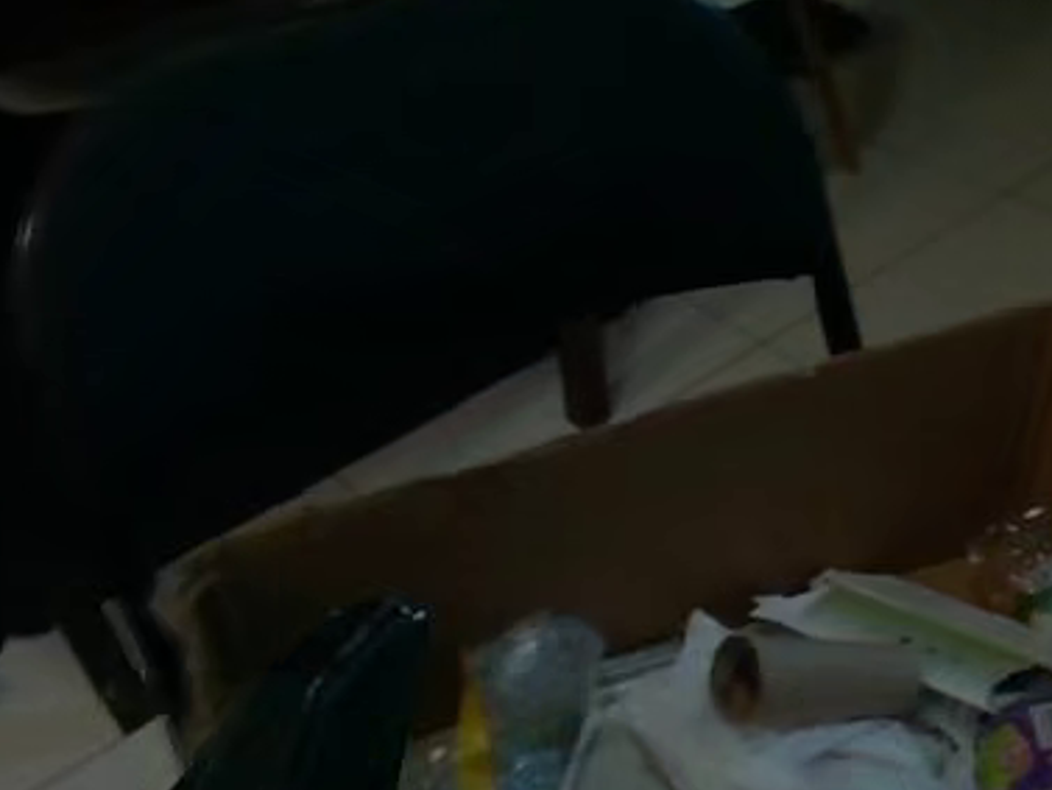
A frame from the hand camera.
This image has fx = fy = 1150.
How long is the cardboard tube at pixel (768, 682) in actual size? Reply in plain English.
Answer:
Approximately 100mm.
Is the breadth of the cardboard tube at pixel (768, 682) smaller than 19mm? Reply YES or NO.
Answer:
NO
